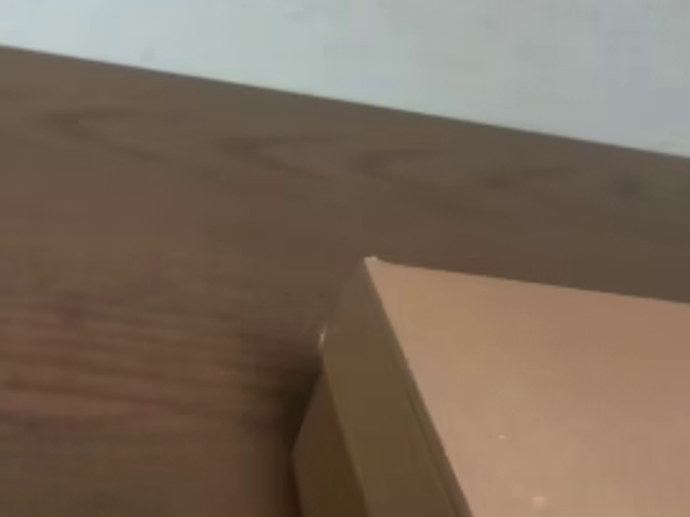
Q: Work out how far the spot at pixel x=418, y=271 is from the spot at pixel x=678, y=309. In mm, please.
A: About 110 millimeters
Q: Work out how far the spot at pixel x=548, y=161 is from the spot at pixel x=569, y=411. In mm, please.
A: About 474 millimeters
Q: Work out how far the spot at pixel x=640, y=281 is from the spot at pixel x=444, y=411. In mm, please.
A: About 381 millimeters
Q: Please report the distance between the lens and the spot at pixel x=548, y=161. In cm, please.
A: About 68.8 centimeters
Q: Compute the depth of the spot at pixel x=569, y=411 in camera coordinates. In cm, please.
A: About 24.3 centimeters
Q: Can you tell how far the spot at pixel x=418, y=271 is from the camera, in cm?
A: About 28.7 centimeters
